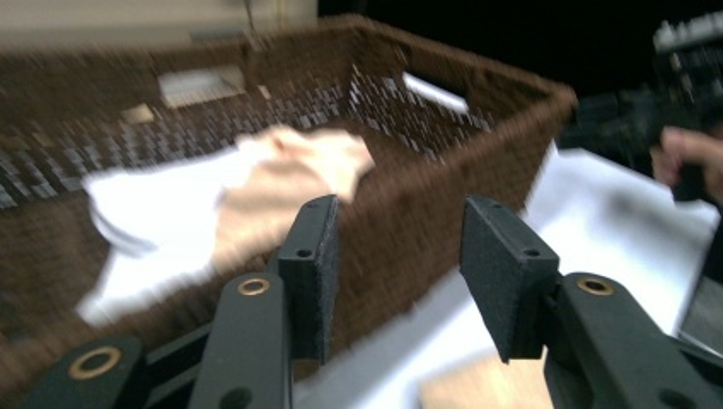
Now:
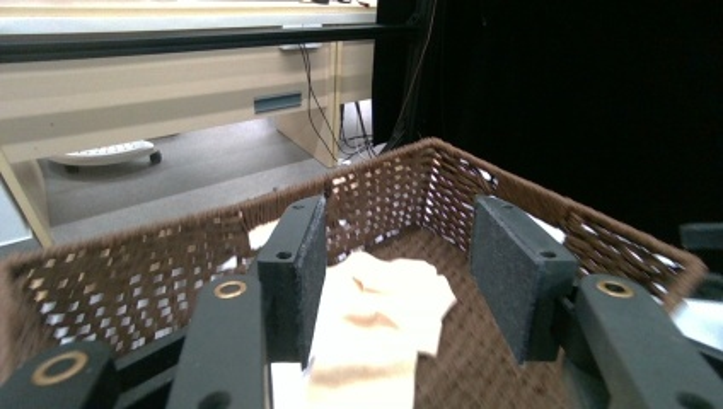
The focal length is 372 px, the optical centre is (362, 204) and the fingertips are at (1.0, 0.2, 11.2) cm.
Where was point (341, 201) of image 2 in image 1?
[261, 66]
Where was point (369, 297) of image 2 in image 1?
[289, 153]
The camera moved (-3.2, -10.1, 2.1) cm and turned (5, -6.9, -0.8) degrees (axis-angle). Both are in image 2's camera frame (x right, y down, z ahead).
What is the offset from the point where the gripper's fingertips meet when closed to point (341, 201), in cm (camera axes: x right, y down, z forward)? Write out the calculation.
In image 1: (261, 66)
Lens distortion: small
Corrected for the turn = (261, 66) rotated by (-5, 6.9, 0.8) degrees = (311, 104)
Parallax in y = 104 − 201 = -97 px
Pixels from centre = 104 − 204 = -100 px
Depth = (focal length × move down − pixels from centre × move ahead) / parallax = (372 × (-10.1) − (-100) × 2.1) / (-97) = (-3757.2 − (-210)) / (-97) = -3547.2 / (-97) = 36.6 cm
Right of the camera = (x − centre x) × depth / focal length = (341 − 362) × 36.6 / 372 = -2.1 cm
Down from the camera = (y − centre y) × depth / focal length = (201 − 204) × 36.6 / 372 = -0.3 cm
Offset = (right, down, depth) − fingertips = (-2.1, -0.3, 36.6) − (1.0, 0.2, 11.2) = (-3.1, -0.5, 25.4) cm
Between the fingers? no
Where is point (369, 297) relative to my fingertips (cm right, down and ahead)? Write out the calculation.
In image 1: (289, 153)
Lens distortion: small
Corrected for the turn = (289, 153) rotated by (-5, 6.9, 0.8) degrees = (336, 186)
Parallax in y = 186 − 297 = -111 px
Pixels from centre = 186 − 204 = -18 px
Depth = (focal length × move down − pixels from centre × move ahead) / parallax = (372 × (-10.1) − (-18) × 2.1) / (-111) = (-3757.2 − (-37.8)) / (-111) = -3719.4 / (-111) = 33.5 cm
Right of the camera = (x − centre x) × depth / focal length = (369 − 362) × 33.5 / 372 = 0.6 cm
Down from the camera = (y − centre y) × depth / focal length = (297 − 204) × 33.5 / 372 = 8.4 cm
Offset = (right, down, depth) − fingertips = (0.6, 8.4, 33.5) − (1.0, 0.2, 11.2) = (-0.4, 8.2, 22.3) cm
Between the fingers? no
